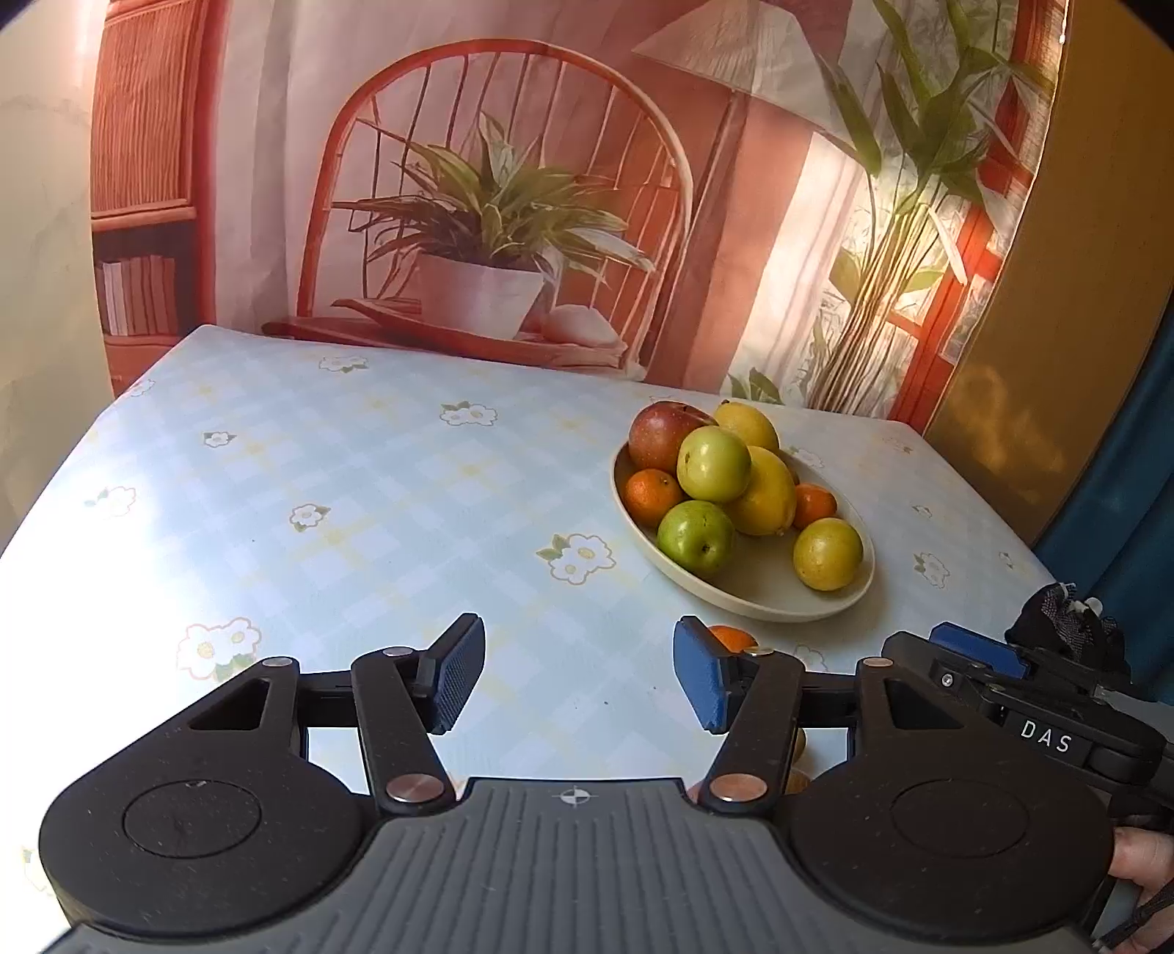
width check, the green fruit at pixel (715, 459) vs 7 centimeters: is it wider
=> no
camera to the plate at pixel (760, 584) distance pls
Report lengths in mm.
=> ~317 millimeters
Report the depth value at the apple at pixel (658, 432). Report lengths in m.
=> ~0.339 meters
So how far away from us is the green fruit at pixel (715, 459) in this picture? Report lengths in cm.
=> ~29.5 centimeters
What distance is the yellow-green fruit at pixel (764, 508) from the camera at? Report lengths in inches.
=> ~12.6 inches
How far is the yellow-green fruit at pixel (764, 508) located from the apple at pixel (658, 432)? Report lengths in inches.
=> ~3.2 inches
